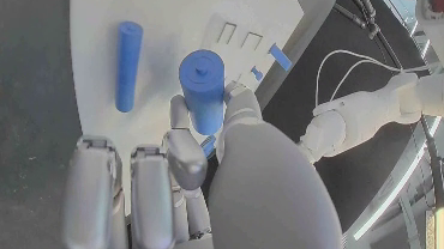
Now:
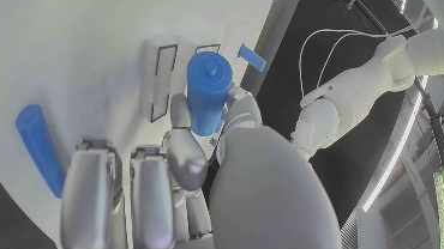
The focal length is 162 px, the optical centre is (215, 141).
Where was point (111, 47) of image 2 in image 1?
[194, 7]
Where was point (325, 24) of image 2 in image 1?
[346, 47]
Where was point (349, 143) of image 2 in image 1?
[351, 165]
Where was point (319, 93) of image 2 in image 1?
[332, 106]
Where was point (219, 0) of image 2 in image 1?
[266, 1]
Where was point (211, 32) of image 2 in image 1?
[255, 25]
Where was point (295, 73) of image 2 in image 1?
[311, 86]
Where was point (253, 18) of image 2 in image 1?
[286, 24]
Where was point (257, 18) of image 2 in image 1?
[288, 24]
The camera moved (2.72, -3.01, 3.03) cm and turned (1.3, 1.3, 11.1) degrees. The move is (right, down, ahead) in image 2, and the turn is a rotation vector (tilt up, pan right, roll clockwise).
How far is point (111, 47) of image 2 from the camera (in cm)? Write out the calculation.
Same point in image 1: (194, 7)
Lens distortion: too large to triangulate
Estimated depth ~ 7.7 cm
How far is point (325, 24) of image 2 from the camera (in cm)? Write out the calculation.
Same point in image 1: (346, 47)
Lens distortion: too large to triangulate
Estimated depth ~ 50.8 cm
